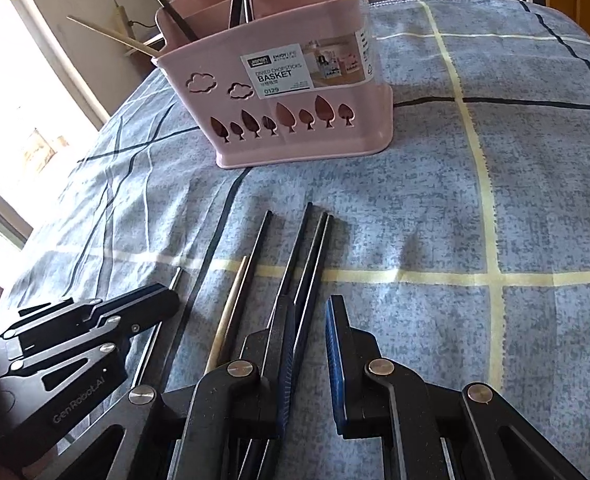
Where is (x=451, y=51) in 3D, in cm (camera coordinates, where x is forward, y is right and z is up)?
(25.8, 15.9, 19.1)

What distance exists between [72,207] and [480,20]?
0.579m

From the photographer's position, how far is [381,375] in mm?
76

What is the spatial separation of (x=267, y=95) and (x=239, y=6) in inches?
2.51

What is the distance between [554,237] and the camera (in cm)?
12.8

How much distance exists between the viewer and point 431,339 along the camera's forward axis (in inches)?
5.12

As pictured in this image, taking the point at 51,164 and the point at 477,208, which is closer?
the point at 477,208

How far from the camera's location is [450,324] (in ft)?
0.427

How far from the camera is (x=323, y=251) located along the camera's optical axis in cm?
17.8

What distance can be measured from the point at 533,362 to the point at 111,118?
64.2 centimetres

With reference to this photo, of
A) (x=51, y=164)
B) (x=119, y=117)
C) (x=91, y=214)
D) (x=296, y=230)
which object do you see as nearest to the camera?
(x=296, y=230)

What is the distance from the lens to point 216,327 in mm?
174

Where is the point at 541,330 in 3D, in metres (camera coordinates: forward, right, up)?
(0.110, 0.111, -0.043)

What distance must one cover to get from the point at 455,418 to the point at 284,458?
0.093 m

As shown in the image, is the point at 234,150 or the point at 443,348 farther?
the point at 234,150

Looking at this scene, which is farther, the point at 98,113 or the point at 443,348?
the point at 98,113

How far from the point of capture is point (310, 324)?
157 millimetres

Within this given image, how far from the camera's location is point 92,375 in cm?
10.9

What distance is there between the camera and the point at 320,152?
0.226m

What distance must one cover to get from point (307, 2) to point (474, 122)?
5.63 inches

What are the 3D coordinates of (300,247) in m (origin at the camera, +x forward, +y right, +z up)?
(0.186, 0.003, -0.004)

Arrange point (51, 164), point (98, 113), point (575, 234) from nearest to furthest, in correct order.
point (575, 234) → point (98, 113) → point (51, 164)

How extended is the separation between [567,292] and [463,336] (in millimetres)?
60
